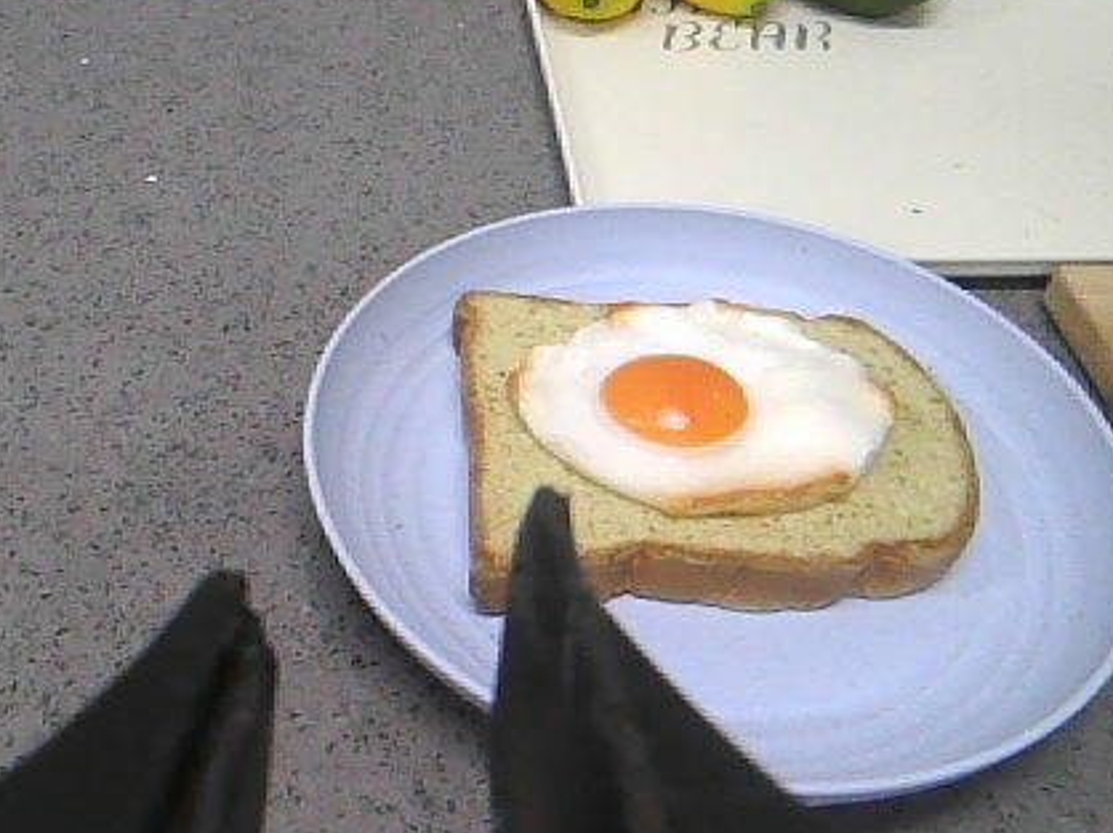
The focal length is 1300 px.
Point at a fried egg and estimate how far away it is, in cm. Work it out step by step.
Location: (698, 405)
Opposite edges: (521, 414), (891, 401)
Apparent span = sqrt((891 - 521)^2 + (414 - 401)^2) = 370 px
Real span ≈ 10.4 cm
Depth = focal length * real span / apparent span = 1300 * 10.4 / 370 = 36.5 cm
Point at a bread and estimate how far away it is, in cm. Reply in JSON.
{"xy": [893, 536], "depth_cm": 34.4}
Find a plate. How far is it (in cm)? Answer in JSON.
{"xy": [864, 698], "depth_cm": 32.9}
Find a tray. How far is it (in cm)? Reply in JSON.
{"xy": [1010, 126], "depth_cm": 55.2}
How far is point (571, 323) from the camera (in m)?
0.401
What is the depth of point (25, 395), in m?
0.413
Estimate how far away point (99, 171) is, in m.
0.514
